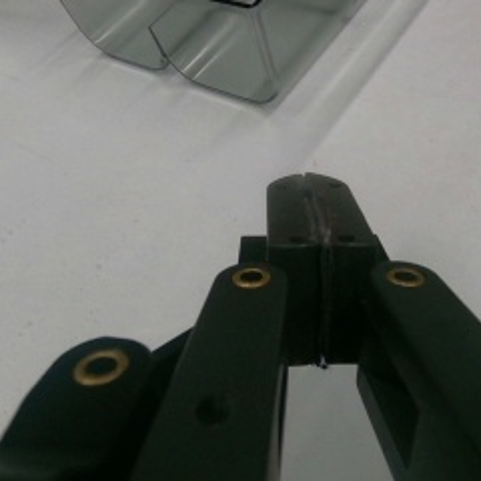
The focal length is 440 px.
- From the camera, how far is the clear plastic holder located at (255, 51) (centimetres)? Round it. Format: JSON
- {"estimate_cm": 15}
